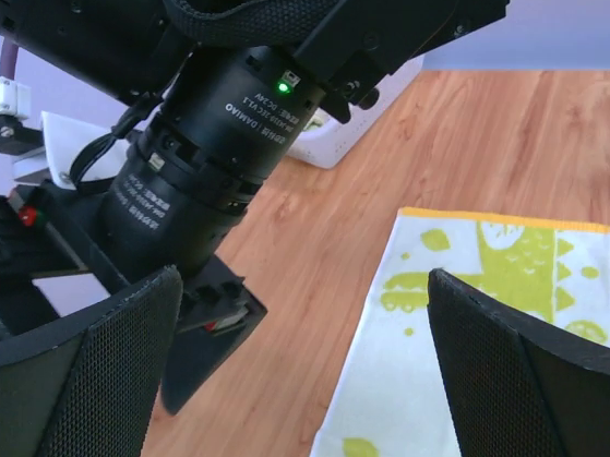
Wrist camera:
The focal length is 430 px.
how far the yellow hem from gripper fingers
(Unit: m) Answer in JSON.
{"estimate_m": 0.437}
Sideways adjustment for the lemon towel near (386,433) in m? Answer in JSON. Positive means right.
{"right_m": 0.079}
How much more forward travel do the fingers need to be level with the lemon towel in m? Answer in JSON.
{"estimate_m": 0.032}
